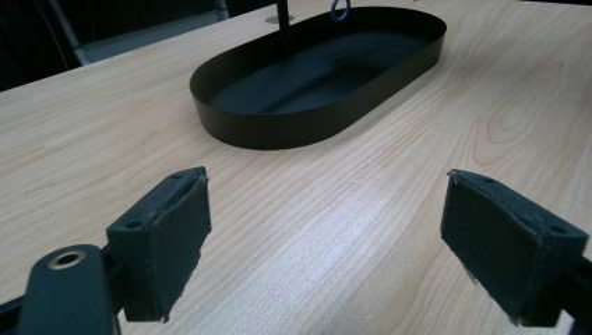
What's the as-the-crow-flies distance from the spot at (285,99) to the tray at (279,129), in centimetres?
About 7.1 centimetres, straight-line.
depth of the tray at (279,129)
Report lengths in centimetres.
Around 21.6 centimetres.
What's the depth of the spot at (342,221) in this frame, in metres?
That's 0.173 metres.
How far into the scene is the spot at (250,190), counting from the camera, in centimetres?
Roughly 19.8 centimetres.
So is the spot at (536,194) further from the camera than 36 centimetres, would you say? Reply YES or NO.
NO
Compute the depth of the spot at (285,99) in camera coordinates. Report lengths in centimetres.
27.8 centimetres or so.
